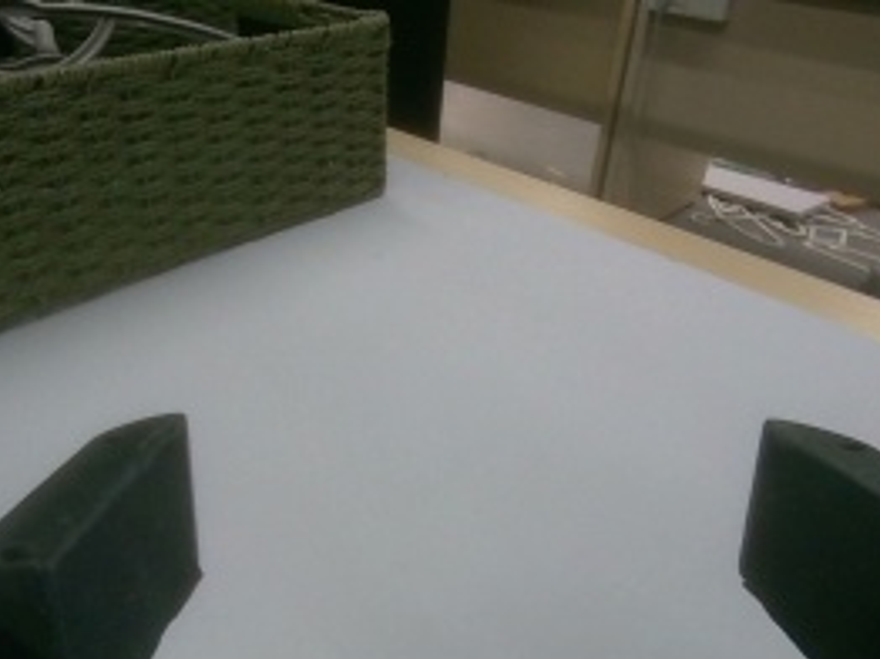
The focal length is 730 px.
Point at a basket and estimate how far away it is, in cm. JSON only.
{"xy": [62, 186], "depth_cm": 37.2}
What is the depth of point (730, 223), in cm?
211.6
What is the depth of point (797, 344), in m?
0.40
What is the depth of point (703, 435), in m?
0.33
